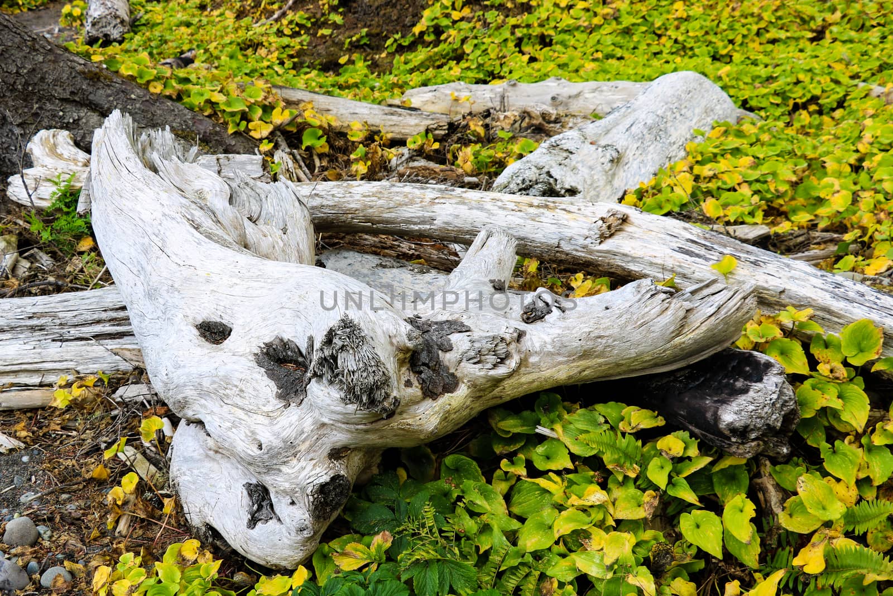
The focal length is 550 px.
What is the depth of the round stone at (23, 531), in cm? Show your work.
Edge pixels: (3, 534), (39, 534)
Real size ~ 16.4 cm
Size in the image = 39 - 3 = 36 px
Distance = focal length * real size / size in the image = 550 * 16.4 / 36 = 250.6 cm
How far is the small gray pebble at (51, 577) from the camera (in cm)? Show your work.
Edge pixels: (40, 583), (70, 572)
Real size ~ 14.0 cm
Size in the image = sqrt((70 - 40)**2 + (583 - 572)**2) = 32 px
Distance = focal length * real size / size in the image = 550 * 14.0 / 32 = 240.6 cm
